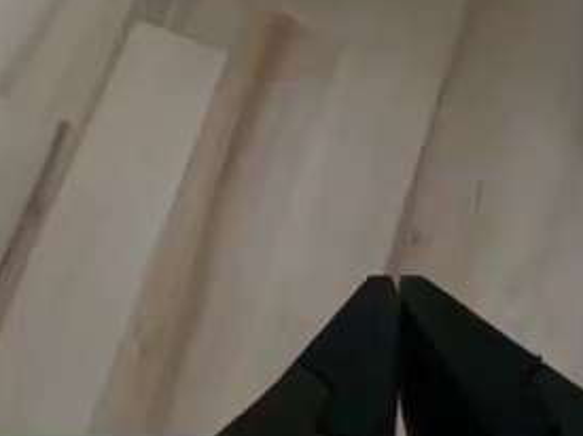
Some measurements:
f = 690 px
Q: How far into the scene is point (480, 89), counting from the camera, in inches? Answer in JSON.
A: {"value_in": 12.1}
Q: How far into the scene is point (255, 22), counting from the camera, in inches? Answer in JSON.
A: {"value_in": 11.7}
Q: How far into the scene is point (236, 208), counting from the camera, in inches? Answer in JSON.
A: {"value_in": 11.3}
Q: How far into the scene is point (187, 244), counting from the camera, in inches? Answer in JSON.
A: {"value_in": 11.1}
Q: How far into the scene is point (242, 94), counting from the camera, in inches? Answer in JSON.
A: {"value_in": 11.5}
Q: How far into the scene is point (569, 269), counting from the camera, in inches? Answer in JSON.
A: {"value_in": 11.9}
